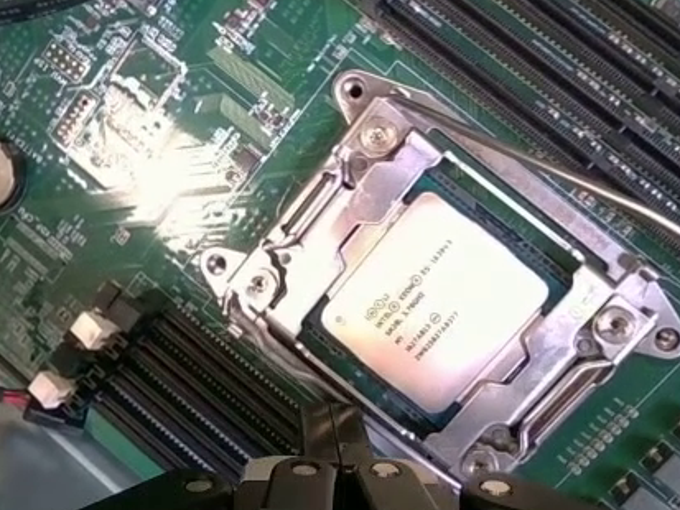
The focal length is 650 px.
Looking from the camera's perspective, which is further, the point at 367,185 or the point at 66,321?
the point at 66,321

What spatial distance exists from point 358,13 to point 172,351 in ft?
0.323

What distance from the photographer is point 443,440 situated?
0.524ft

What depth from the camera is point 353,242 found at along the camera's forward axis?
0.157 m

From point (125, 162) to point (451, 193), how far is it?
8.4 centimetres

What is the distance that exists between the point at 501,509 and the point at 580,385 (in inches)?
2.51

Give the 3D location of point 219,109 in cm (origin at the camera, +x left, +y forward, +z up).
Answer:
(3.1, 16.3, 3.7)

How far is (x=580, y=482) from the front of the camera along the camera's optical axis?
164 mm

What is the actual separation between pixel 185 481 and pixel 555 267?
97 mm

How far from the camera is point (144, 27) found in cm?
16.3

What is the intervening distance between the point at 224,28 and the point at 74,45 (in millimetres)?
41

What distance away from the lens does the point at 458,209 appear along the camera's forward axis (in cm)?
15.6

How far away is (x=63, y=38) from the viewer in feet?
0.543

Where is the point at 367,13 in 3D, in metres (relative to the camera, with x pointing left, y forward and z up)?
(-0.006, 0.154, 0.057)

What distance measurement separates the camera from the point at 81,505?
6.60 inches

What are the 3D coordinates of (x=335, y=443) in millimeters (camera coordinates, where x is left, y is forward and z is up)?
(1, 132, -38)

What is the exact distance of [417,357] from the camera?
157mm

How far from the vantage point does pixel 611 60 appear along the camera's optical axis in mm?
151

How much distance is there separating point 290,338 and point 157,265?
4.1 centimetres
